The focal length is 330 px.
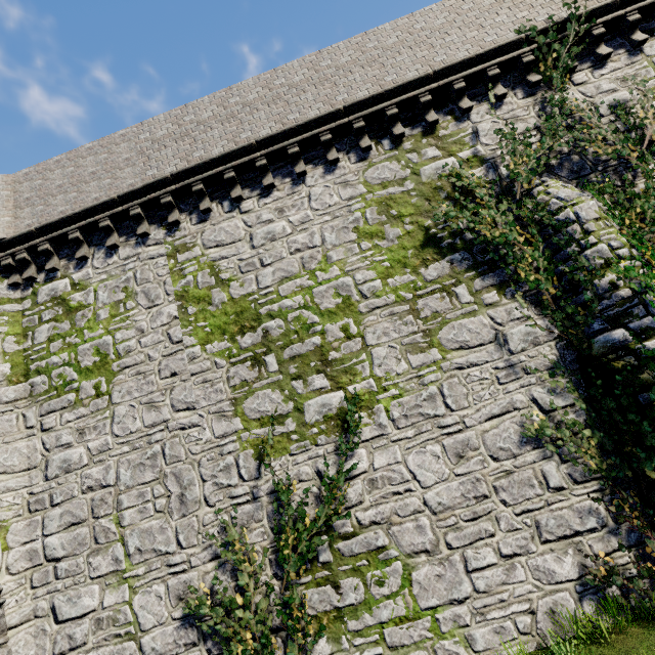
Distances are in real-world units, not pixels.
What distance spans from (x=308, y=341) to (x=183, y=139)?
292 inches

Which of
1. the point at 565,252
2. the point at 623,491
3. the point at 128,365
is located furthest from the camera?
the point at 128,365

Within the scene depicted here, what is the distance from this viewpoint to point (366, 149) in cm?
941

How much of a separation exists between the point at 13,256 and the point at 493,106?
14496mm

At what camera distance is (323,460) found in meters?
7.27

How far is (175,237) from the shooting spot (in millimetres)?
9648

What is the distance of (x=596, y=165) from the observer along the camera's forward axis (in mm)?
8383

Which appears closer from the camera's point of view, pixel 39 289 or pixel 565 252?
pixel 565 252

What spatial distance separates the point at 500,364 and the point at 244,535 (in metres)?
6.85

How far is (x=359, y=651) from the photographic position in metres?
6.40

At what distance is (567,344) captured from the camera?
23.8 feet

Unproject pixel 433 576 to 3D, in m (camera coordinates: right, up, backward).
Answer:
(2.12, -4.98, -6.55)

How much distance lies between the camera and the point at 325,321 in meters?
8.30

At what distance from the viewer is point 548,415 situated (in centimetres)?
703

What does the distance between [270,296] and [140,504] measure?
5.87m

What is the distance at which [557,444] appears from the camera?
6855mm

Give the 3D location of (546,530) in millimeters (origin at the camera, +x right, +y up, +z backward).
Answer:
(4332, -4027, -6492)

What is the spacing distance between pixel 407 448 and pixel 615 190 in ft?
26.8

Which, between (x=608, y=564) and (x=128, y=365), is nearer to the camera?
(x=608, y=564)

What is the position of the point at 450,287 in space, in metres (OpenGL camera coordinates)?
(3.04, 1.00, -8.08)

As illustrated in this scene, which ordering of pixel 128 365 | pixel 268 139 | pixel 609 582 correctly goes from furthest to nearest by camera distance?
pixel 268 139, pixel 128 365, pixel 609 582

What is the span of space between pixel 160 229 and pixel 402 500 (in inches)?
385

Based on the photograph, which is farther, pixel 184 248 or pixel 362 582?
pixel 184 248
